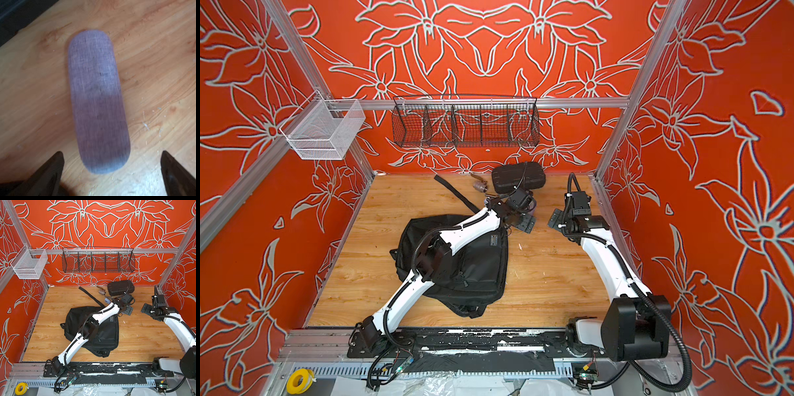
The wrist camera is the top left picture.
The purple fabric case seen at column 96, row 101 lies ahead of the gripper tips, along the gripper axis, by 6.2 cm.
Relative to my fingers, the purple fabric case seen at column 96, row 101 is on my left.
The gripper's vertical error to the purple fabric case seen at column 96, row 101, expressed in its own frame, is 1.7 cm up.
